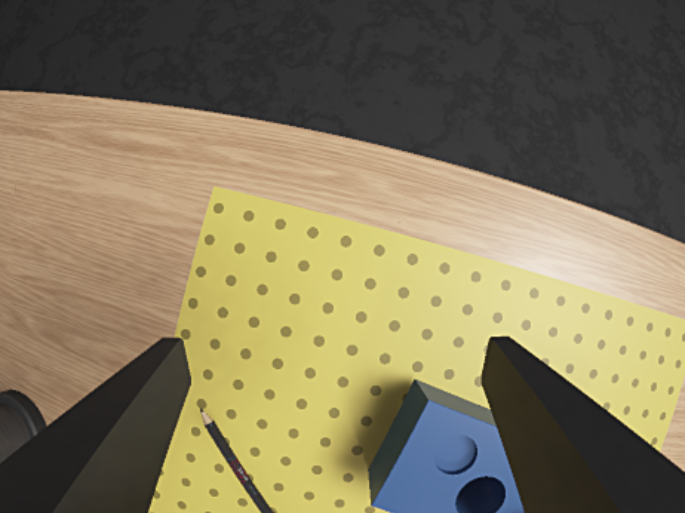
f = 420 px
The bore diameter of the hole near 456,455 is 3.1 cm.
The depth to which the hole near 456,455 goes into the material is 0.6 cm.
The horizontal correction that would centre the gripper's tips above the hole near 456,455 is 12.3 cm.
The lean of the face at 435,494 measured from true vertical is 90°.
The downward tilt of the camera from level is 86°.
